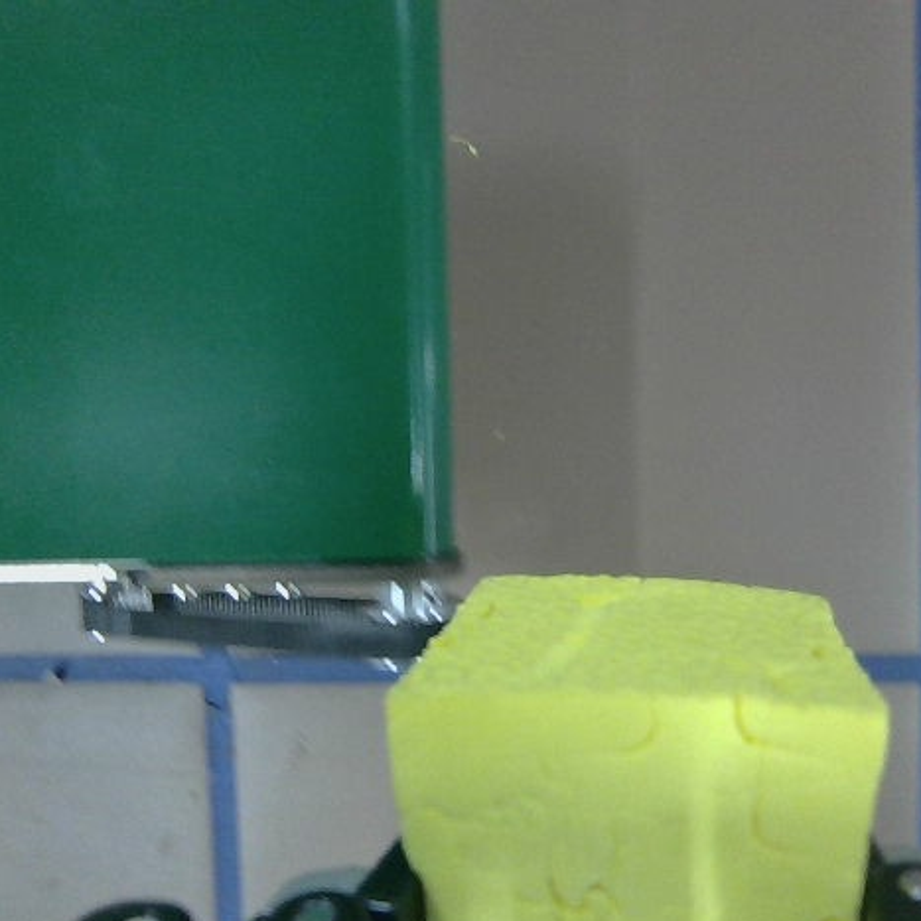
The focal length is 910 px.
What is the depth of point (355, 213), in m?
0.23
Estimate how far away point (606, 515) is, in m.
0.30
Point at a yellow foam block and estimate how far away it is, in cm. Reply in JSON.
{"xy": [641, 758], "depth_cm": 11.1}
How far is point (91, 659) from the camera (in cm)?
32.2
